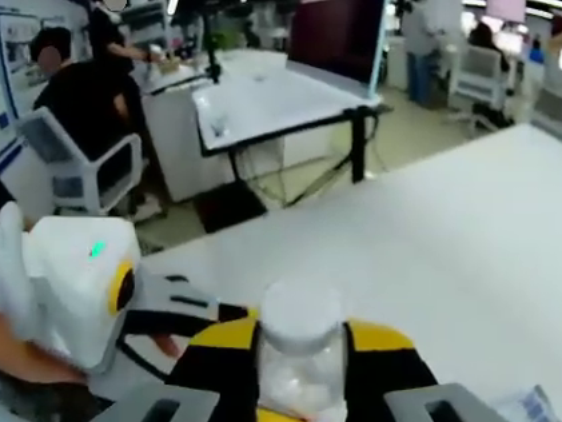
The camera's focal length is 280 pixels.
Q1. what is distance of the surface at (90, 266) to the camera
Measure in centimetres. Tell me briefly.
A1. That's 9.2 cm.

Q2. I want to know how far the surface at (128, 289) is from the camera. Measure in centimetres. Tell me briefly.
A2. Somewhere near 11.6 cm.

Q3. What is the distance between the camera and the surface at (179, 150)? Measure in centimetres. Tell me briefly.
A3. Estimated at 160.0 cm.

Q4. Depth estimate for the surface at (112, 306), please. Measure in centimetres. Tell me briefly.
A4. It's roughly 10.2 cm from the lens.

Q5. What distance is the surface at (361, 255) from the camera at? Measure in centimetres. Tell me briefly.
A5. Around 34.7 cm.

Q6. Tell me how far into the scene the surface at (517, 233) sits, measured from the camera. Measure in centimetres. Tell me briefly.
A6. Close to 32.0 cm.

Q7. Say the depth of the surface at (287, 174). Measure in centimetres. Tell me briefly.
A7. 202.7 cm, roughly.

